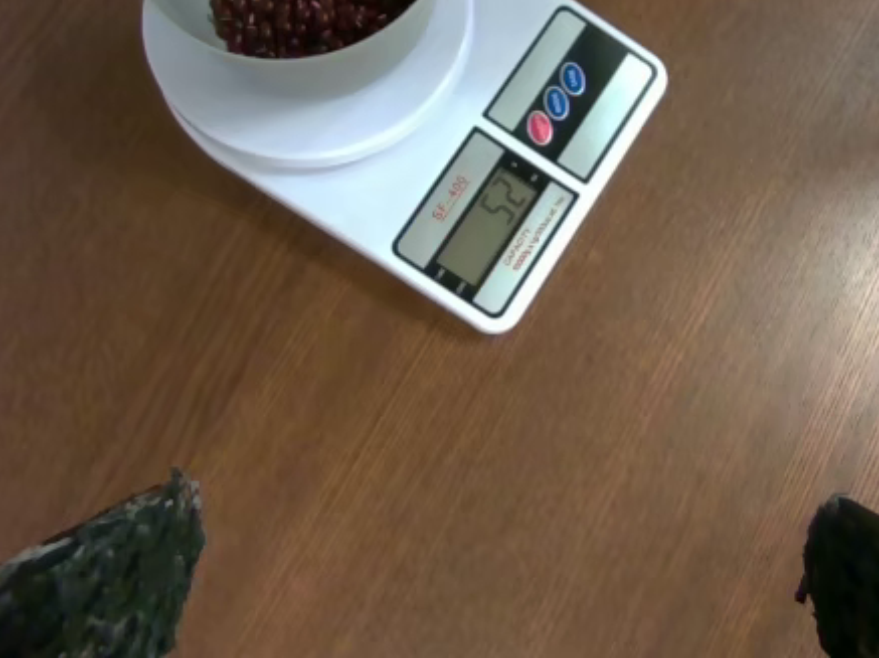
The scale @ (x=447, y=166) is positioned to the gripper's left.
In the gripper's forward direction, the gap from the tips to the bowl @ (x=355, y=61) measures nineteen centimetres.
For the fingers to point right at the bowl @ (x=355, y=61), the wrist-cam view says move up.
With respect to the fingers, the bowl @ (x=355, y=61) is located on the left.
